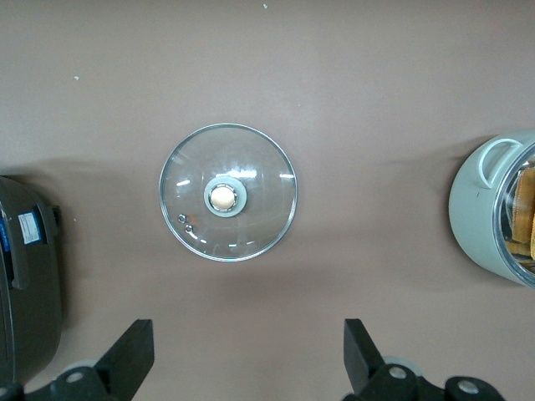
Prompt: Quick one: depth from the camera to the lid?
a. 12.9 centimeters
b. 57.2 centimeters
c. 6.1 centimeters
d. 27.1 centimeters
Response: b

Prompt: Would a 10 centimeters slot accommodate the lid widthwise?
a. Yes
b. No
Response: b

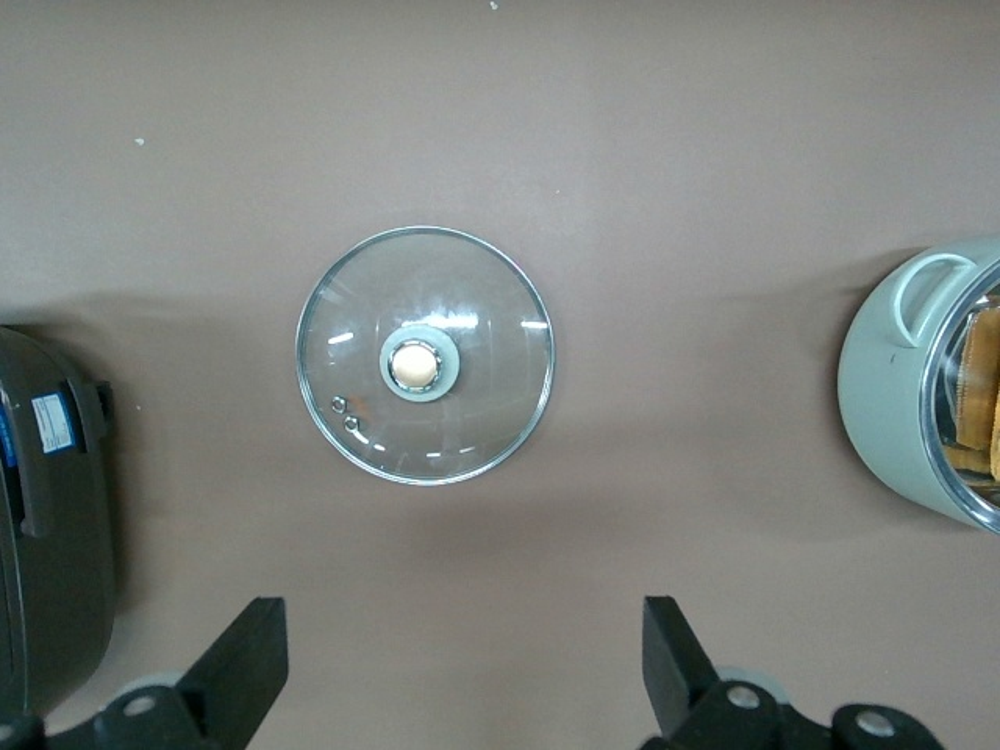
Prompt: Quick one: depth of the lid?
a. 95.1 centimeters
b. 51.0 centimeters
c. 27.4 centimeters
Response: b

